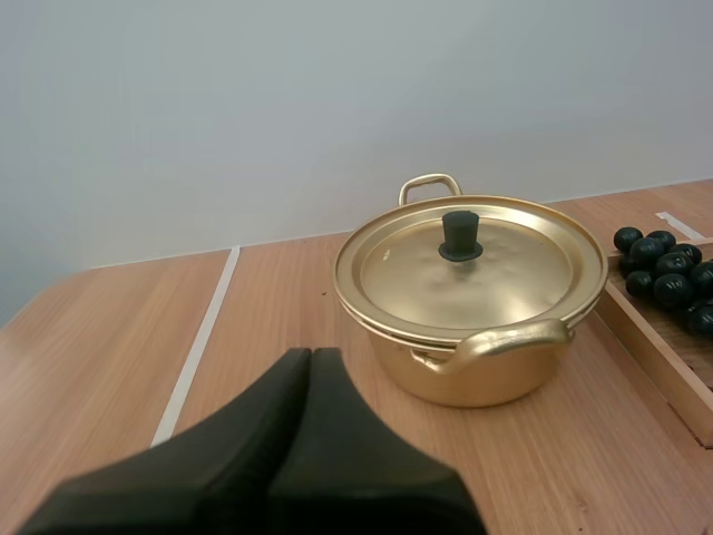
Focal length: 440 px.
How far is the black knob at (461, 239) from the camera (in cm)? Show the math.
Actual size ≈ 3.1 cm
Endpoints: (461, 211), (461, 261)
Apparent size = 261 - 211 = 50 px
Distance from the camera = focal length * actual size / apparent size = 440 * 3.1 / 50 = 27.3 cm
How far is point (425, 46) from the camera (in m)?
0.40
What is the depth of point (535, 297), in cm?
24.3
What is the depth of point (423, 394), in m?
0.27
